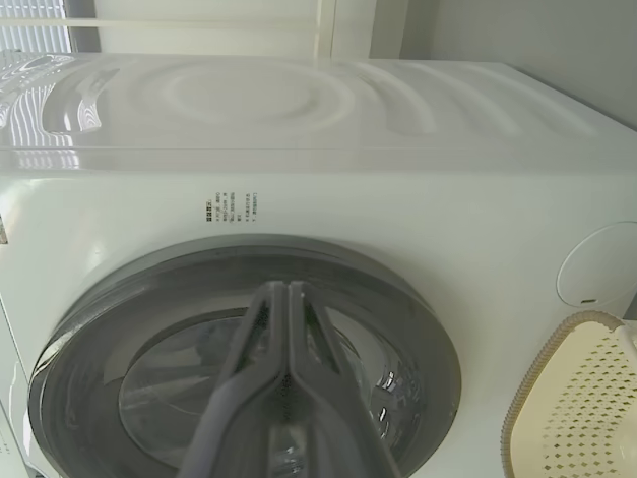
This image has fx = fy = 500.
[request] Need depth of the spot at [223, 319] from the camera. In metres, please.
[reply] 0.506
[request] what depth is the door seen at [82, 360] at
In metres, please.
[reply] 0.471
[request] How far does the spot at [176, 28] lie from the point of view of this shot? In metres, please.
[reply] 1.297
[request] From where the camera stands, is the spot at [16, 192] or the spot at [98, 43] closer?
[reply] spot at [16, 192]
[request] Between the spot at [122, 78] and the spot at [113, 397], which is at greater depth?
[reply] spot at [122, 78]
